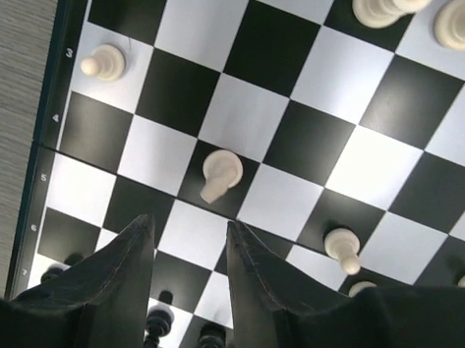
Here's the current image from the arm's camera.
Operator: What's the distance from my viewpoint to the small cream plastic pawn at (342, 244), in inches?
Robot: From where the picture was taken, the small cream plastic pawn at (342, 244) is about 7.0 inches away.
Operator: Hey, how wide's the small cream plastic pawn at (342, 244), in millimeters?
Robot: Side to side, the width of the small cream plastic pawn at (342, 244) is about 15 millimeters.
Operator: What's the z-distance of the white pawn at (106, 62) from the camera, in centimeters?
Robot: From where the picture was taken, the white pawn at (106, 62) is about 16.1 centimeters away.
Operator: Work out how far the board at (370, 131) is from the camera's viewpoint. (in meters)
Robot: The board at (370, 131) lies at roughly 0.166 meters from the camera.
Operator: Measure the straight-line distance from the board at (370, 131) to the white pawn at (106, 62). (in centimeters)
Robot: The estimated distance from the white pawn at (106, 62) to the board at (370, 131) is 11.7 centimeters.
